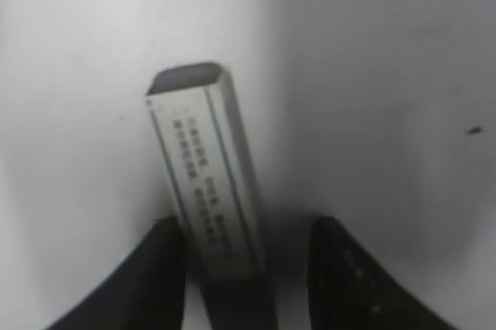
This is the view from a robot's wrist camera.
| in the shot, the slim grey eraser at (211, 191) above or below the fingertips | above |
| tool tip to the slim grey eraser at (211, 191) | 0.9 in |
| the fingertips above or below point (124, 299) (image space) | above |
